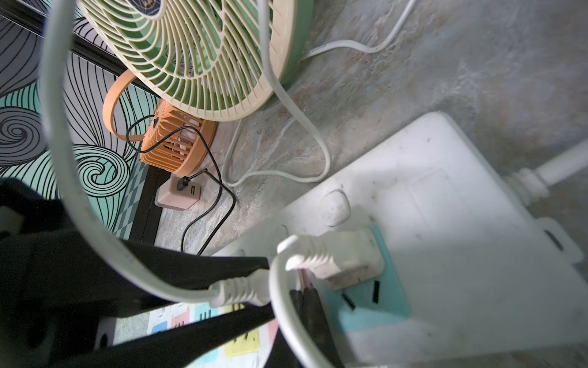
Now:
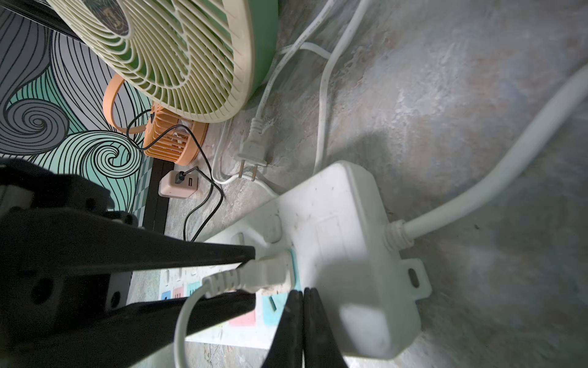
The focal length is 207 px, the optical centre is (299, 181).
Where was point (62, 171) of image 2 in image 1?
[35, 186]
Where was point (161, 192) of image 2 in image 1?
[158, 201]
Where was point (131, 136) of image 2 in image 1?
[121, 152]
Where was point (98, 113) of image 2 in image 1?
[86, 125]
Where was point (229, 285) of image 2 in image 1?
moved
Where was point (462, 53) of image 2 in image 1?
[530, 14]
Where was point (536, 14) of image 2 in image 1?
out of view
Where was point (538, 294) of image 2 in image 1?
out of view
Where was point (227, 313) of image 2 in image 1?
moved
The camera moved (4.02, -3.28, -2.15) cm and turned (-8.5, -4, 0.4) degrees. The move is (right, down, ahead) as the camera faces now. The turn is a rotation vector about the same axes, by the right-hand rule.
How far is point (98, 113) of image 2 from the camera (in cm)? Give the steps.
Match in image 1: (86, 125)
Lens distortion: small
Corrected for the turn = (86, 125) rotated by (8.5, 4, -0.4) degrees = (104, 97)
Disparity in y = 97 - 113 = -16 px
Pixels from centre = 97 - 181 = -84 px
Depth = (focal length * move down - pixels from centre * move ahead) / disparity = (207 * (-3.28) - (-84) * (-2.15)) / (-16) = (-678.96 - 180.6) / (-16) = -859.56 / (-16) = 53.7 cm
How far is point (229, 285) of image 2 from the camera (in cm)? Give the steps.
Match in image 1: it moved, so can't triangulate
Depth by eye: about 10.0 cm
